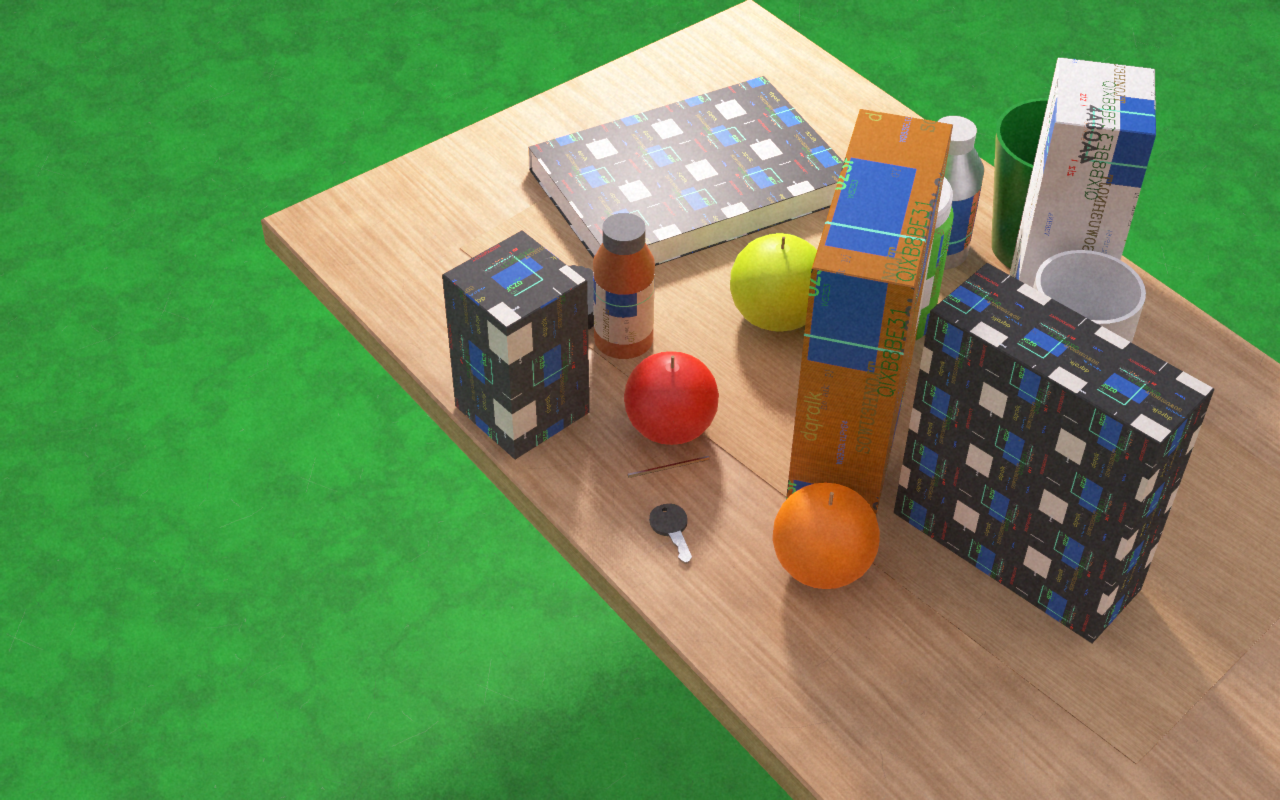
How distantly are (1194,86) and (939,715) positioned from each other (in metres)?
1.776

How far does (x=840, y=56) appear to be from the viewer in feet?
8.525

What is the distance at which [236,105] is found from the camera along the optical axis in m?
2.501

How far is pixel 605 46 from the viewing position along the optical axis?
8.566 ft

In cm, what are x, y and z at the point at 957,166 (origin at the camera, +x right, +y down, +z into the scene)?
(23.3, -17.1, 125.2)

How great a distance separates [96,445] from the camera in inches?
80.26

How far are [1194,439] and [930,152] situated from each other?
0.239m

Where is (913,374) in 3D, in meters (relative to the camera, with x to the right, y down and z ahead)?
(0.198, -0.019, 1.237)

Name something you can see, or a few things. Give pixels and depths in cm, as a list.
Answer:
- book (691, 170): 135.7 cm

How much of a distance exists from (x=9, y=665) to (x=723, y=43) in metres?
1.005

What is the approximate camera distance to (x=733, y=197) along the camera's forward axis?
133.4 centimetres

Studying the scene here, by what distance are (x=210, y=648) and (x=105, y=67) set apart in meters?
1.108

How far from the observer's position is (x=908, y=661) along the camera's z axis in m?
1.066

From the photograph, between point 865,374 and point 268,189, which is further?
point 268,189

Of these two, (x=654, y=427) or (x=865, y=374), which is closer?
(x=865, y=374)

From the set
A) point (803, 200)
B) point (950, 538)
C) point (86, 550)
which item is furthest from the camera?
point (86, 550)

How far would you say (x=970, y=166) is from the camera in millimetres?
1256

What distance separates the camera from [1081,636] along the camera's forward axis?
1.077m
